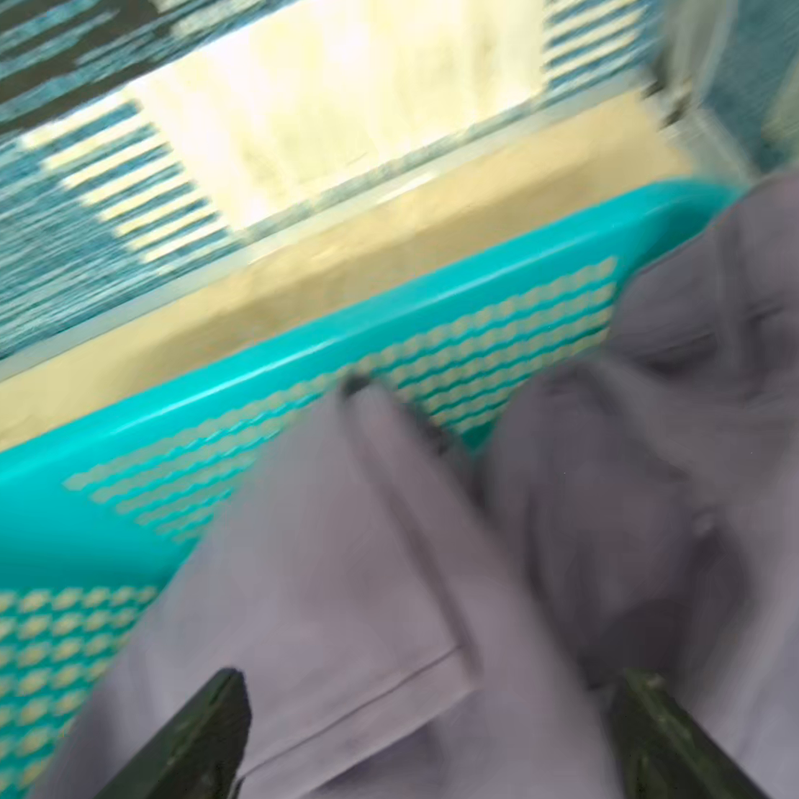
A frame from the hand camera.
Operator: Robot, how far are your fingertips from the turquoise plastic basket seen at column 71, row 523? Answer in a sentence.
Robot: The turquoise plastic basket seen at column 71, row 523 is located 20.8cm from the end effector's fingertips.
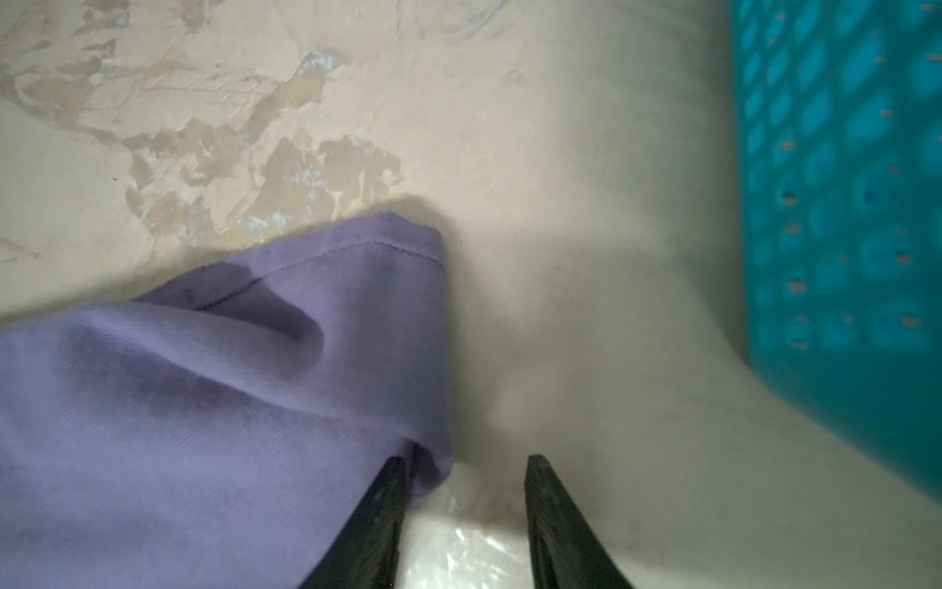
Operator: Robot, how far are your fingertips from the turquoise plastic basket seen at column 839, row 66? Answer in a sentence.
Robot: The turquoise plastic basket seen at column 839, row 66 is located 12.0cm from the end effector's fingertips.
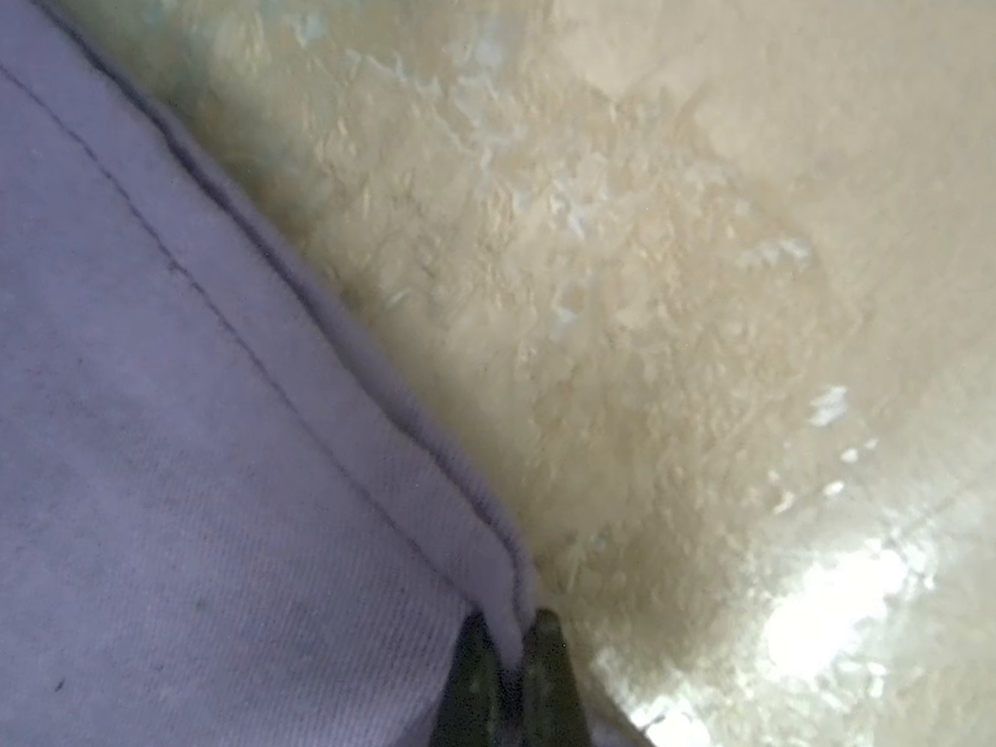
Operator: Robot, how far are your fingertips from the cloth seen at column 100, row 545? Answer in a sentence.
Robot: The cloth seen at column 100, row 545 is located 7.5cm from the end effector's fingertips.
